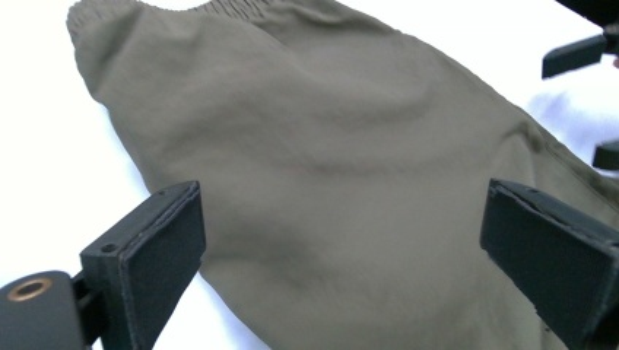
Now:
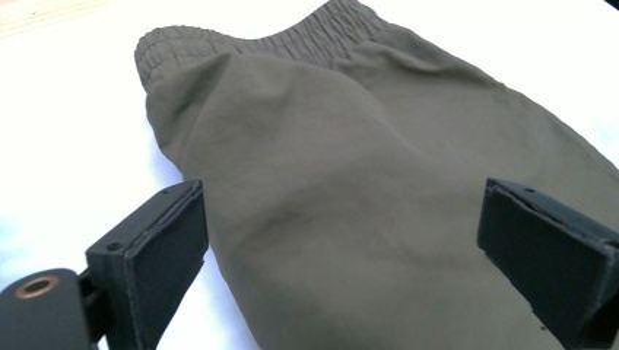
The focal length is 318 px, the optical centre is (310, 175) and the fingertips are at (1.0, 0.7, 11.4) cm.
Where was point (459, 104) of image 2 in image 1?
[360, 48]
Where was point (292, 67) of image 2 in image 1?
[200, 16]
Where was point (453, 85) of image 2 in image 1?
[355, 34]
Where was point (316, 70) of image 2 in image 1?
[221, 18]
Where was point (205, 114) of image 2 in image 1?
[124, 56]
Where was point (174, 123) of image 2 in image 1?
[101, 70]
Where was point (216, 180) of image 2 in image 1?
[136, 107]
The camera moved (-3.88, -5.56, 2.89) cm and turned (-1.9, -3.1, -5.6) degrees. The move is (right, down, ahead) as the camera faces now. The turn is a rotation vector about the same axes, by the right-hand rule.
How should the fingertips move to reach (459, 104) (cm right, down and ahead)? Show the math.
Same point in image 1: (360, 48)
Lens distortion: small
With the camera's turn undone = (360, 48) rotated by (1.9, 3.1, 5.6) degrees = (392, 41)
Parallax in x = 392 − 459 = -67 px
Pixels from centre = 392 − 310 = 82 px
Depth = (focal length × move right − pixels from centre × move ahead) / parallax = (318 × (-3.88) − 82 × 2.89) / (-67) = (-1233.84 − 236.98) / (-67) = -1470.82 / (-67) = 22.0 cm
Right of the camera = (x − centre x) × depth / focal length = (459 − 310) × 22.0 / 318 = 10.3 cm
Down from the camera = (y − centre y) × depth / focal length = (104 − 175) × 22.0 / 318 = -4.9 cm
From the fingertips = (right, down, depth) − fingertips = (10.3, -4.9, 22.0) − (1.0, 0.7, 11.4) = (9.3, -5.6, 10.6) cm
Between the fingers? no
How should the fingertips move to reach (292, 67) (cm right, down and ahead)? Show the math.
Same point in image 1: (200, 16)
Lens distortion: small
With the camera's turn undone = (200, 16) rotated by (1.9, 3.1, 5.6) degrees = (234, -4)
Parallax in y = -4 − 67 = -71 px
Pixels from centre = -4 − 175 = -179 px
Depth = (focal length × move down − pixels from centre × move ahead) / parallax = (318 × (-5.56) − (-179) × 2.89) / (-71) = (-1768.08 − (-517.31)) / (-71) = -1250.77 / (-71) = 17.6 cm
Right of the camera = (x − centre x) × depth / focal length = (292 − 310) × 17.6 / 318 = -1.0 cm
Down from the camera = (y − centre y) × depth / focal length = (67 − 175) × 17.6 / 318 = -6.0 cm
From the fingertips = (right, down, depth) − fingertips = (-1.0, -6.0, 17.6) − (1.0, 0.7, 11.4) = (-2.0, -6.7, 6.2) cm
Between the fingers? no
